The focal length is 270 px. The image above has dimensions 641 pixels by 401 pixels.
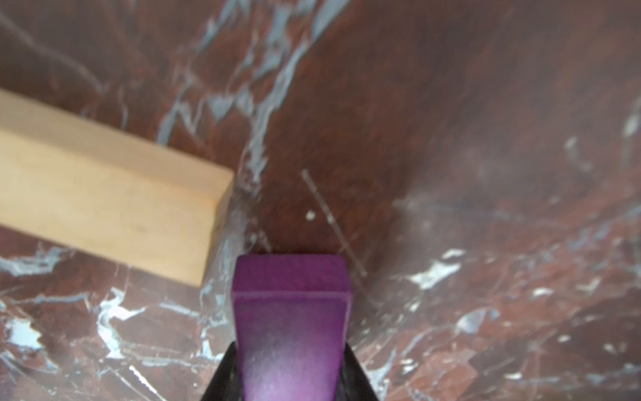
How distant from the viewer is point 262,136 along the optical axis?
0.061m

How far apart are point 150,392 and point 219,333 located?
2.37 inches

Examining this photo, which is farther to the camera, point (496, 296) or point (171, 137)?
point (496, 296)

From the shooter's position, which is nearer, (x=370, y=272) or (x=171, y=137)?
(x=171, y=137)

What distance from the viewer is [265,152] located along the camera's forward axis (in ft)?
0.207

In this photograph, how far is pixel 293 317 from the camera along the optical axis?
0.219 ft

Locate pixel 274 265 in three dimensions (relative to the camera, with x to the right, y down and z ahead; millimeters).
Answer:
(-12, 16, 71)

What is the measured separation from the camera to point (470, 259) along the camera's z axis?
0.257 feet

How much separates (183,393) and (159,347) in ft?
0.102

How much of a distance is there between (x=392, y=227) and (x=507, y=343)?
0.188 ft

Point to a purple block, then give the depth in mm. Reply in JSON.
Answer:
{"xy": [290, 331], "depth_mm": 69}

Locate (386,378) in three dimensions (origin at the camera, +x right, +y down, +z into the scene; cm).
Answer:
(2.4, 6.1, 10.7)

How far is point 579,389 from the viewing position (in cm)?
10.6

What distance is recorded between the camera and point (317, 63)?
0.054 metres

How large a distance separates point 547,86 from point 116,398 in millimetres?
190

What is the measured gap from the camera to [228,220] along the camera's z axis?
73 mm

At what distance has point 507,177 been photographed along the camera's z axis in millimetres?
67

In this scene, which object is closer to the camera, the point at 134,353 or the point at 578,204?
the point at 578,204
